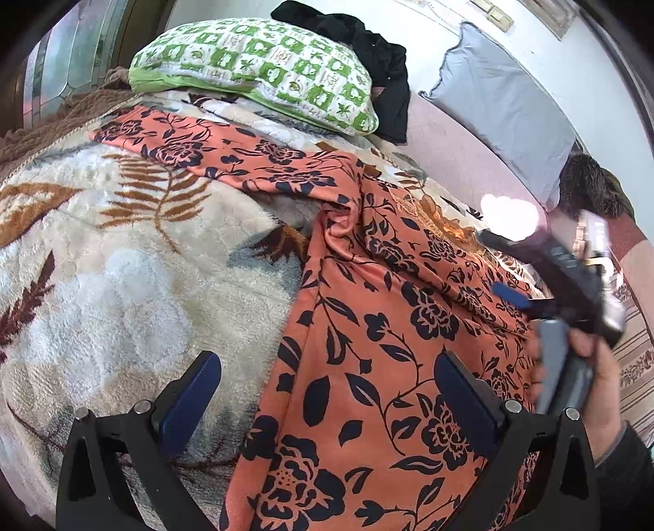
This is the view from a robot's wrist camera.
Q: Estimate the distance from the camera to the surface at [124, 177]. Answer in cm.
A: 17.6cm
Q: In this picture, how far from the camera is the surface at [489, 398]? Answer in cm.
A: 6.8cm
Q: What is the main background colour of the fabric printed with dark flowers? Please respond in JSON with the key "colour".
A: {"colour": "orange-red"}
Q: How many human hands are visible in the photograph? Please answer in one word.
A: One
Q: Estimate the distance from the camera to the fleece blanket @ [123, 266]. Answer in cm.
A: 12.2cm
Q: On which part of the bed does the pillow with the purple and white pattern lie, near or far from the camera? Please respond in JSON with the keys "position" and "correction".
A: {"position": "far", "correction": "The patterned pillow is green and white, not purple and white."}
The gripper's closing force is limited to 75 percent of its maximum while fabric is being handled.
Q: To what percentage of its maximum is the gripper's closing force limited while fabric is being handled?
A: The closing force is limited to 75 percent of its maximum.
